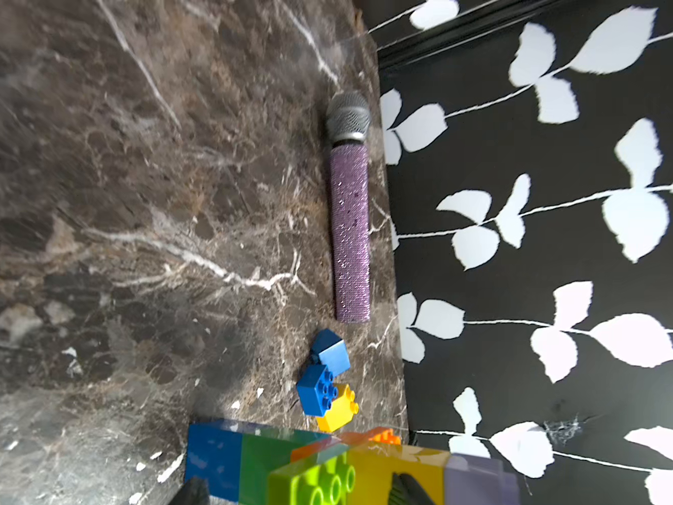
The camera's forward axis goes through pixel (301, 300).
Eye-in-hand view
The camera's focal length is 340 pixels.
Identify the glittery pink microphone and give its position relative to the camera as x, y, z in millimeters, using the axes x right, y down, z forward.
(59, -184, 368)
